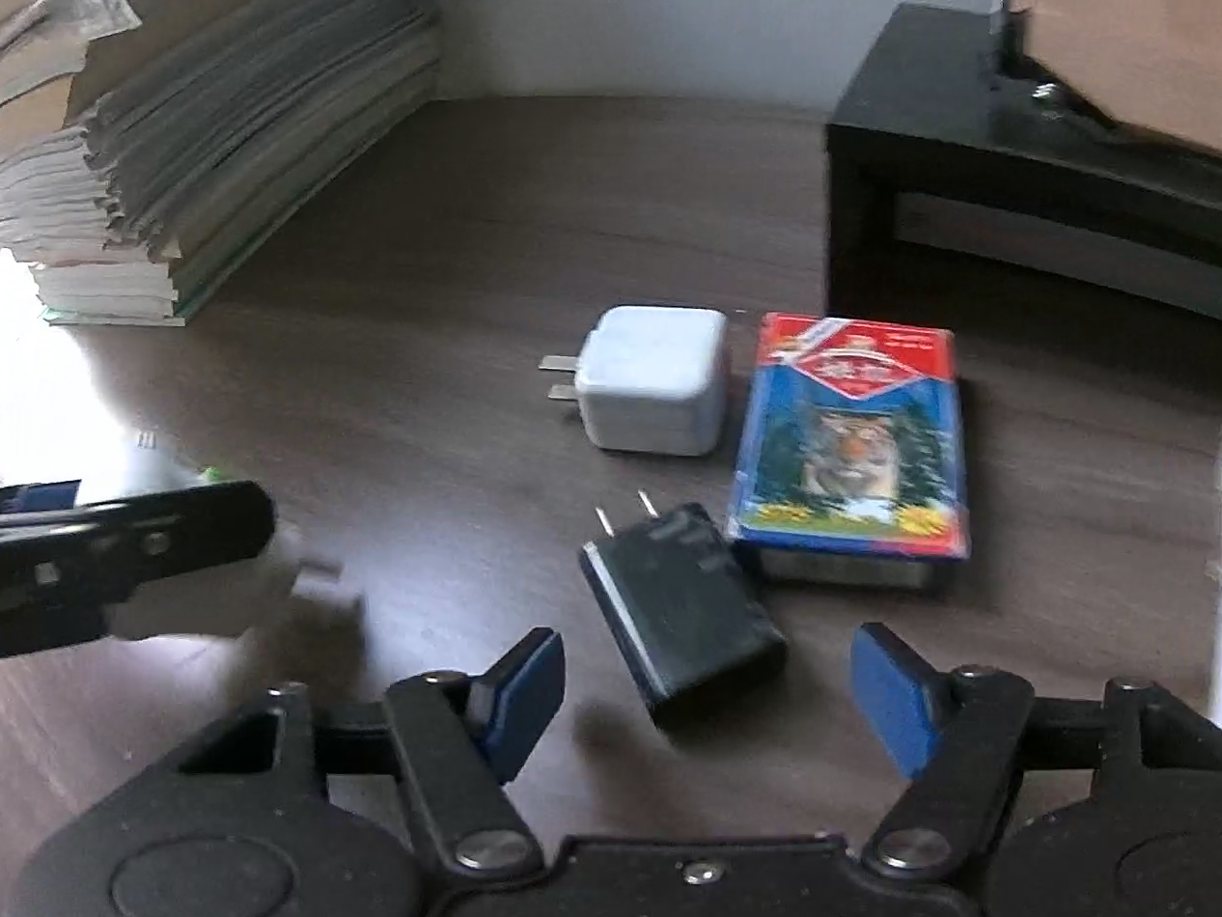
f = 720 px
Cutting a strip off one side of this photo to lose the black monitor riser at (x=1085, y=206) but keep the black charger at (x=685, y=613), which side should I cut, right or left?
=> Right
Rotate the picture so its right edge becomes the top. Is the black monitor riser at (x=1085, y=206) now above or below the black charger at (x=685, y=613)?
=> Above
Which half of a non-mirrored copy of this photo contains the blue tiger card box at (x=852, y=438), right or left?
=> Right
